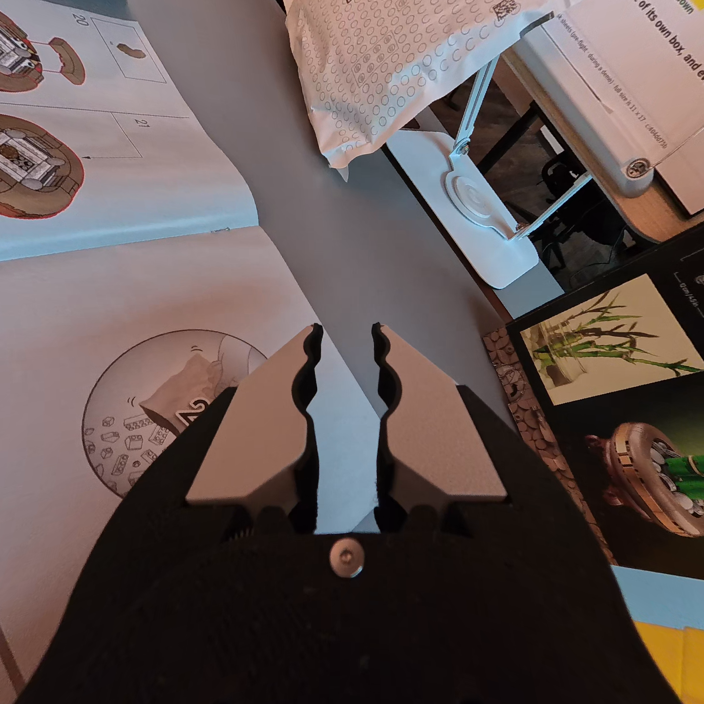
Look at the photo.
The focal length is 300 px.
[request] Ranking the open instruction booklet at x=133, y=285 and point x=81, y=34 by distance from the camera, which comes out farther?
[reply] point x=81, y=34
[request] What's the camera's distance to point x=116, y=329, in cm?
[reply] 14.4 centimeters
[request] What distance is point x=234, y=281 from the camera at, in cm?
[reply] 18.3 centimeters
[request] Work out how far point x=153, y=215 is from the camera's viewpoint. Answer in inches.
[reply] 6.8 inches
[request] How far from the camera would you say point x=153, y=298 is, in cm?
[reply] 15.7 centimeters
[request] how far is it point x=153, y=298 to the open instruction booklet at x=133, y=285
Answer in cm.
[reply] 1.1 centimeters
